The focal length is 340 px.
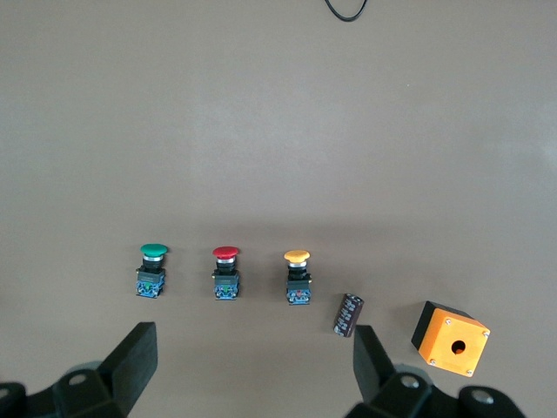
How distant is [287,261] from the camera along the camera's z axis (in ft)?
1.76

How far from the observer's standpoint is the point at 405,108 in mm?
508

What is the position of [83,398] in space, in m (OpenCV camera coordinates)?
(-0.058, 0.055, 0.098)

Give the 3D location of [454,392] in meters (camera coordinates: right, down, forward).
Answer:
(0.294, 0.307, 0.563)

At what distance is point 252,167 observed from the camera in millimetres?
519

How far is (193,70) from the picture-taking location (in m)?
0.50

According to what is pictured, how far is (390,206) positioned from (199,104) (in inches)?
13.10

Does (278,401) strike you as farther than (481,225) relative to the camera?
Yes

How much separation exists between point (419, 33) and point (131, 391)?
56.2 cm

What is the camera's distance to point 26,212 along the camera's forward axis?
20.79 inches

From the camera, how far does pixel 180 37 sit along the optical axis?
19.55 inches

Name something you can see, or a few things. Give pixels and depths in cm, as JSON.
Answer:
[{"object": "orange box", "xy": [452, 339], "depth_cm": 48.7}]

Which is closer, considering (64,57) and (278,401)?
(64,57)

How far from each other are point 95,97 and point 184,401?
0.51 m

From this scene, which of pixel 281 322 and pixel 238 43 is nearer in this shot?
pixel 238 43

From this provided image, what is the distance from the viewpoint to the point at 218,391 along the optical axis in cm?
56.3

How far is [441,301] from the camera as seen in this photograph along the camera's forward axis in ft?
1.79

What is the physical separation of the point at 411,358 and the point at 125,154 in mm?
566
